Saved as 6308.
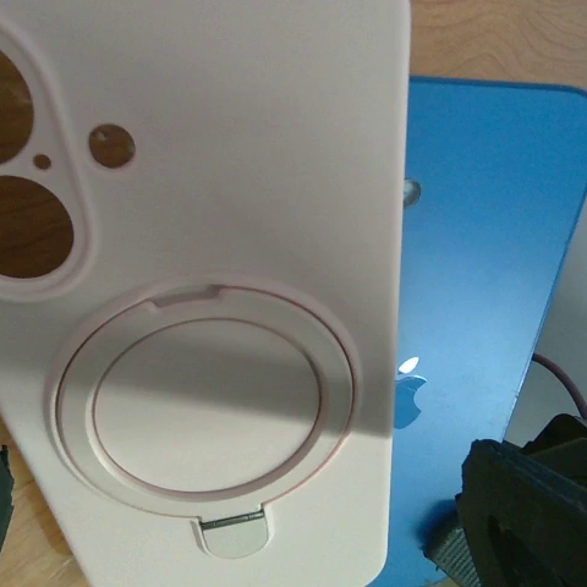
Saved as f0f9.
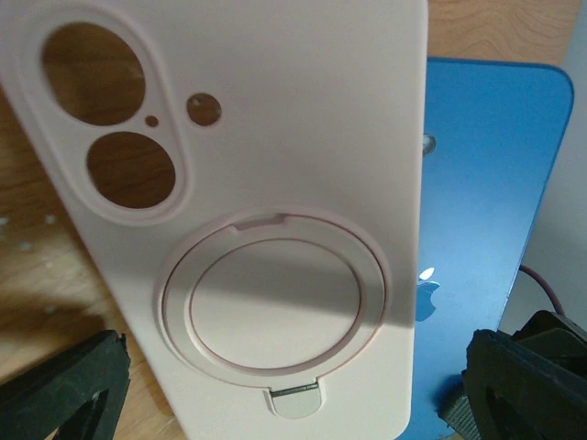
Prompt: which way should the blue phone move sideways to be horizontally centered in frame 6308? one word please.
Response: left

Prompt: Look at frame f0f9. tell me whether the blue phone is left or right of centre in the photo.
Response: right

